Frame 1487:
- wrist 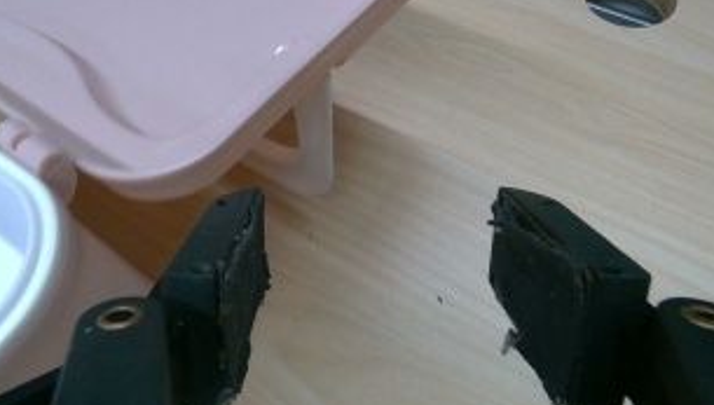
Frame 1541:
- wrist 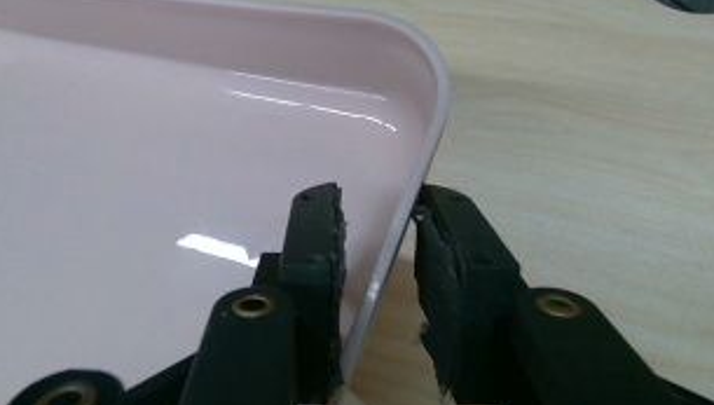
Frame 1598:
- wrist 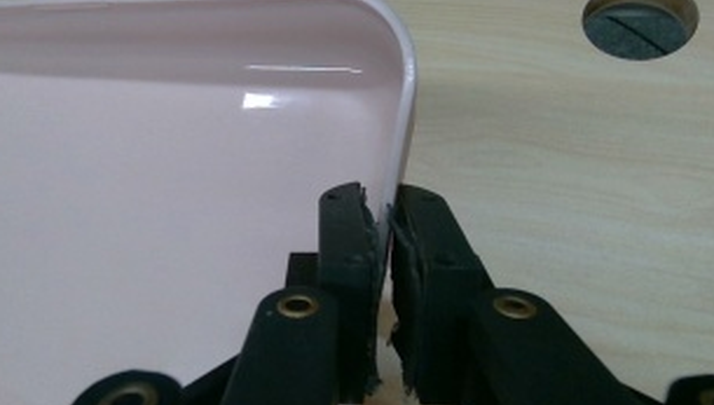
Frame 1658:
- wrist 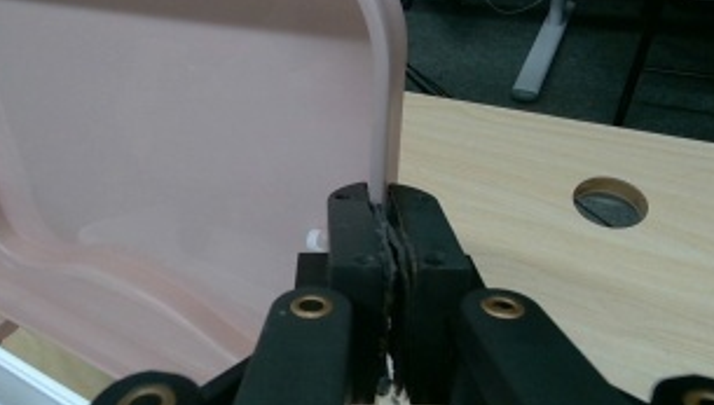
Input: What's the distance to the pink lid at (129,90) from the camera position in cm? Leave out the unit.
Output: 17.9
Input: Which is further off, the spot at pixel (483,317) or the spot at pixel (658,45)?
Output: spot at pixel (658,45)
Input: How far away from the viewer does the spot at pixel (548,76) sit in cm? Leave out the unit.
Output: 149.5
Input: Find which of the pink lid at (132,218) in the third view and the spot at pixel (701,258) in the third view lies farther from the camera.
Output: spot at pixel (701,258) in the third view
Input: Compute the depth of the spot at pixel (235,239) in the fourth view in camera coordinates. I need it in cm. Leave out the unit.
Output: 18.4
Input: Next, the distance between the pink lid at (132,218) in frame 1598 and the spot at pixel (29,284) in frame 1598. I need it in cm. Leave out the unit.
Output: 4.6
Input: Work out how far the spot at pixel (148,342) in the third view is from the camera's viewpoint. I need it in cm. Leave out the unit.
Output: 16.2
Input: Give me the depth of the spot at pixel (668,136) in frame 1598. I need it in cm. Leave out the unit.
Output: 22.6
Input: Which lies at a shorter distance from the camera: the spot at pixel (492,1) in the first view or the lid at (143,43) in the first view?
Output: lid at (143,43) in the first view
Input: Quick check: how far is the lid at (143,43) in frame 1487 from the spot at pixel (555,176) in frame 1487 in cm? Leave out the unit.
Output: 19.4
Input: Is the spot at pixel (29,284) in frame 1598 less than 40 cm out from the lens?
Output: yep
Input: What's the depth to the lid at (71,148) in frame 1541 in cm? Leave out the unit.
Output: 18.6
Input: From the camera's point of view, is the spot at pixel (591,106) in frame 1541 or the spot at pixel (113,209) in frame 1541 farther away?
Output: spot at pixel (591,106) in frame 1541
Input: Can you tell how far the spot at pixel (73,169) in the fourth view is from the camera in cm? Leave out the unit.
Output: 20.7
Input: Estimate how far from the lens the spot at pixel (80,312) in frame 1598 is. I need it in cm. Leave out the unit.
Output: 17.0
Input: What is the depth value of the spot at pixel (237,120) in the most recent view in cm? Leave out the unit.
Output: 16.4
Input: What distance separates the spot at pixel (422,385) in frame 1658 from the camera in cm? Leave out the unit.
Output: 8.0
